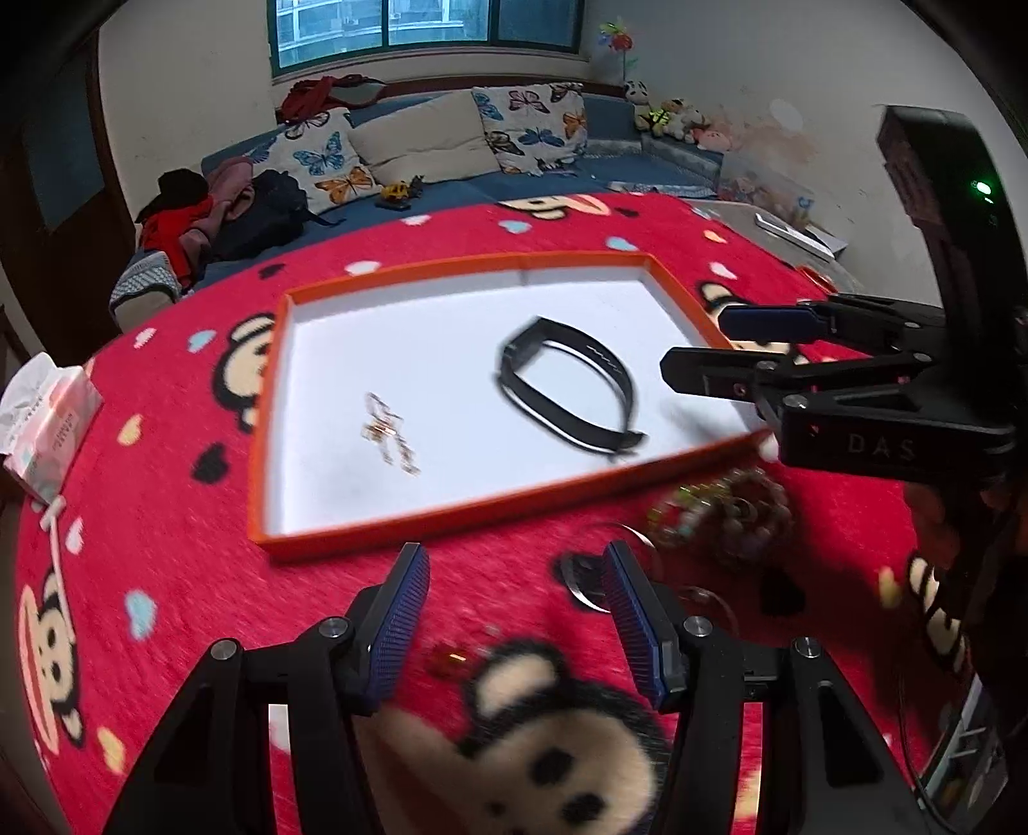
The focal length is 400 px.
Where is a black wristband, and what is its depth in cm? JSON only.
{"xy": [608, 442], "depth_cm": 20.9}
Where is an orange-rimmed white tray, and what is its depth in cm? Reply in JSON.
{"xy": [416, 334], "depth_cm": 26.0}
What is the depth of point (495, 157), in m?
1.42
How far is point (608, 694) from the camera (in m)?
0.15
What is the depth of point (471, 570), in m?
0.18
